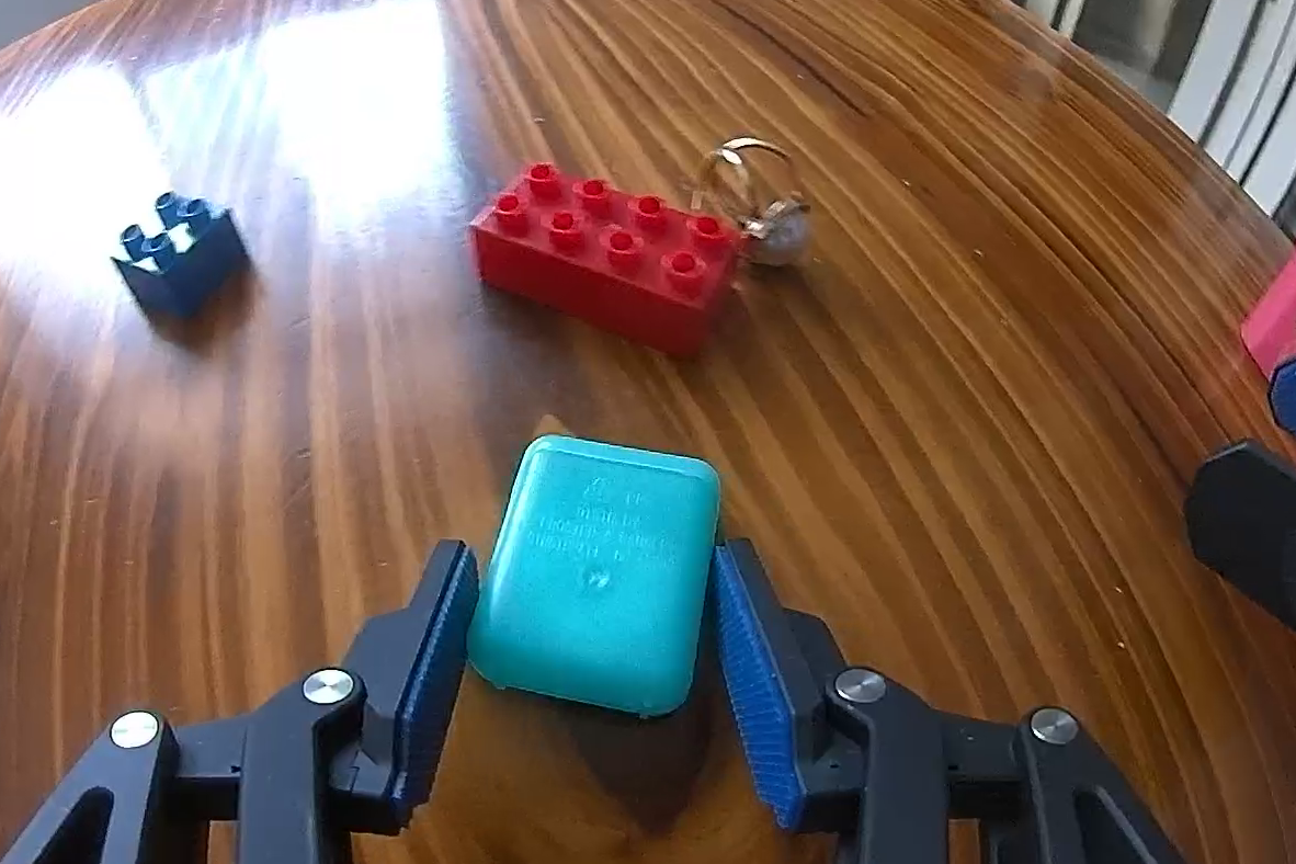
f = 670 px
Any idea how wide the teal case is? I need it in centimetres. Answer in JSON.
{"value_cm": 3.8}

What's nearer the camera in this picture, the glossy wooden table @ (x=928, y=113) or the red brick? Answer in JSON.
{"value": "red brick"}

